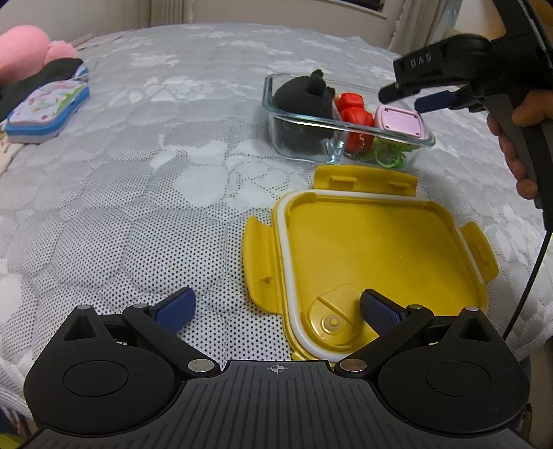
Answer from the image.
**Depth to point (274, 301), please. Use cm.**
14.9 centimetres.

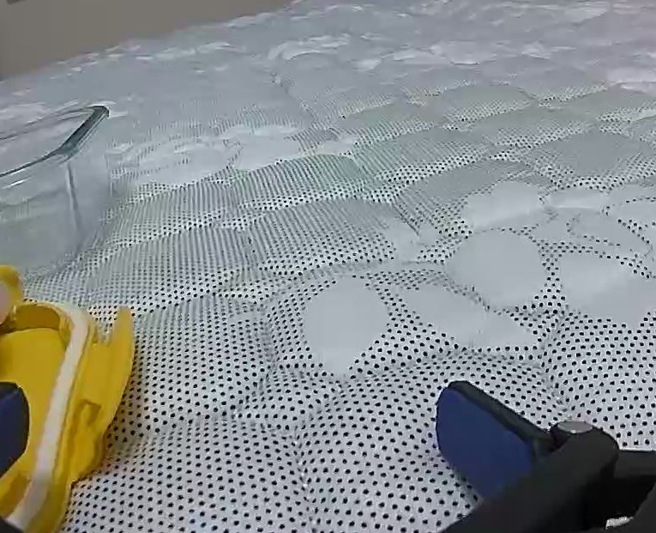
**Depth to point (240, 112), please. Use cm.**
50.2 centimetres.

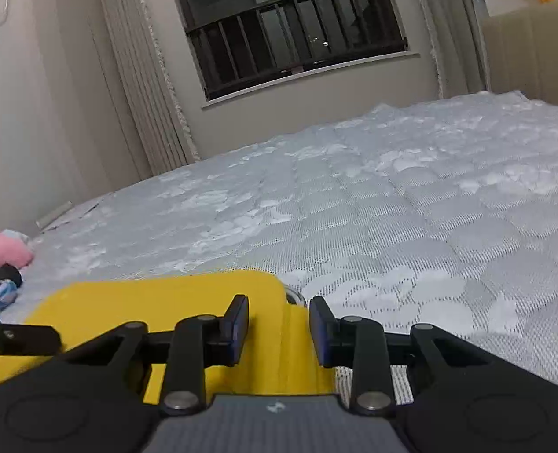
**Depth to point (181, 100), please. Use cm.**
196.1 centimetres.

